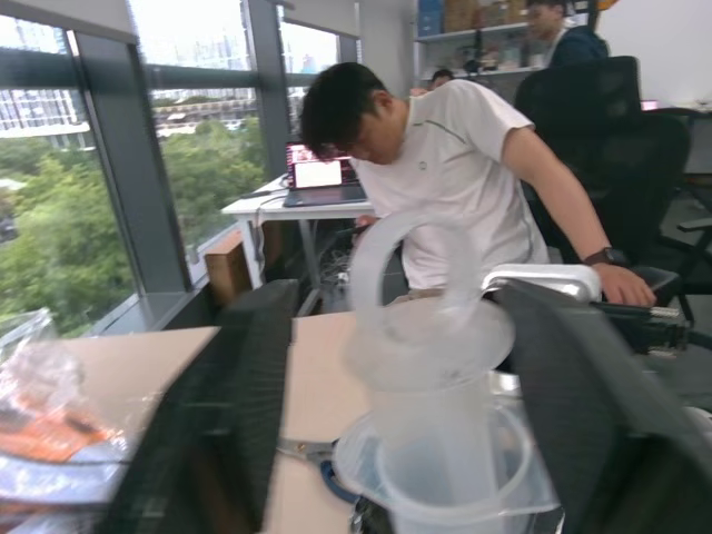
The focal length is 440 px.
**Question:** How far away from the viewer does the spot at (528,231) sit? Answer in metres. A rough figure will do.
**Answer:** 1.03 meters

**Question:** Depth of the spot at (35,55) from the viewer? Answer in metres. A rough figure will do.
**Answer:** 1.13 meters

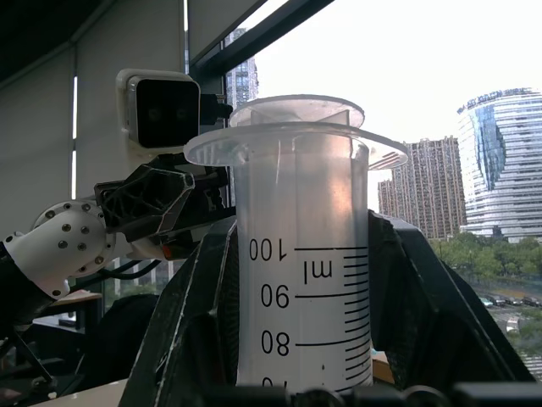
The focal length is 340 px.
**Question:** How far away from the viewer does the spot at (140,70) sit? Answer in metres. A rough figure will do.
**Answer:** 0.20 meters

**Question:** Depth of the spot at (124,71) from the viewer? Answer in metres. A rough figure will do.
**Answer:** 0.19 meters

